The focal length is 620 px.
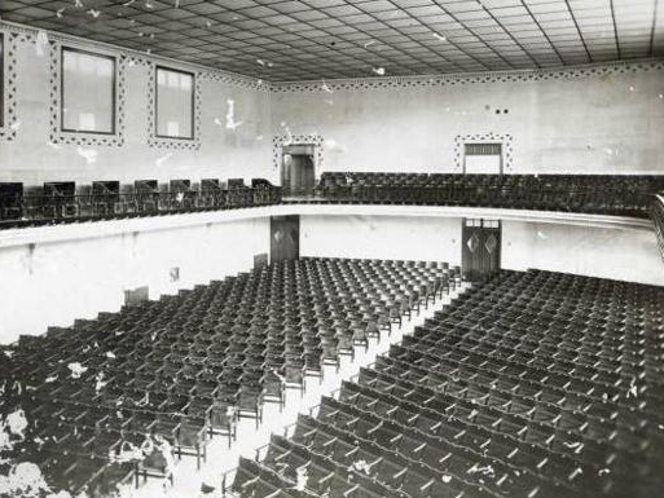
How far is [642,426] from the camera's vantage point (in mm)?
8588

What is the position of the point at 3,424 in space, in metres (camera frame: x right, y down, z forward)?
(-4.78, 2.56, 9.25)

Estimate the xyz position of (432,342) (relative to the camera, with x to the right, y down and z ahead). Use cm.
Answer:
(209, 193, 1283)

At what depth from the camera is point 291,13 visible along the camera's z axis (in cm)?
1412

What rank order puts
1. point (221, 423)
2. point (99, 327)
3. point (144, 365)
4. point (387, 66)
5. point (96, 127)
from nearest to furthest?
point (221, 423) → point (144, 365) → point (99, 327) → point (96, 127) → point (387, 66)

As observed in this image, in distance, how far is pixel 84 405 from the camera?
31.0 feet

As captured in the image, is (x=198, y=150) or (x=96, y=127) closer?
(x=96, y=127)

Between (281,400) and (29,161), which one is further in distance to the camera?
(29,161)

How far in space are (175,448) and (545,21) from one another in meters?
12.3

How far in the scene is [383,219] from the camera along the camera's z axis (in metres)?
23.6

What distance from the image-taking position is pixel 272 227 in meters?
24.8

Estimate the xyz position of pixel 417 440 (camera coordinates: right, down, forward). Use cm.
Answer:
(114, 256, 829)

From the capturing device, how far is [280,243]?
2496 cm

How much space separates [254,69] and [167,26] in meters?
6.59

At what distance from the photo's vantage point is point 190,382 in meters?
10.7

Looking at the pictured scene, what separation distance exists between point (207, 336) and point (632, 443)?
8516 mm

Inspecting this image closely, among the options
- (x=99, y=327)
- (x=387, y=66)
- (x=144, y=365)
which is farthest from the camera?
(x=387, y=66)

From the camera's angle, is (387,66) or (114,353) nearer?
(114,353)

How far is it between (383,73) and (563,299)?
10707 millimetres

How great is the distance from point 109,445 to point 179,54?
13793 mm

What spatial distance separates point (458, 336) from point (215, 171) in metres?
12.3

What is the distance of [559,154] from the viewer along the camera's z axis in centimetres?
2070

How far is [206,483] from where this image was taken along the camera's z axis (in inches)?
329
